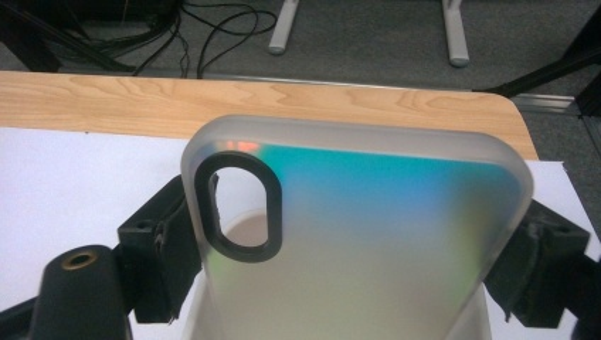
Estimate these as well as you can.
> How far from point (x=61, y=235) is point (x=366, y=109)? Answer in centimetres. Number only.
27.5
> Report the depth value at point (x=498, y=36). Answer in centimetres. Number only.
134.8
> In terms of depth, which comes first from the camera: point (x=366, y=109) or point (x=61, y=235)?
point (x=61, y=235)
> Where along the depth axis is point (x=17, y=101), counting from the camera? Answer in centimetres. Number only.
33.0
> Could you tell me how far apart point (x=17, y=101) and point (x=363, y=286) really are? Answer in centimetres. Number only.
42.0
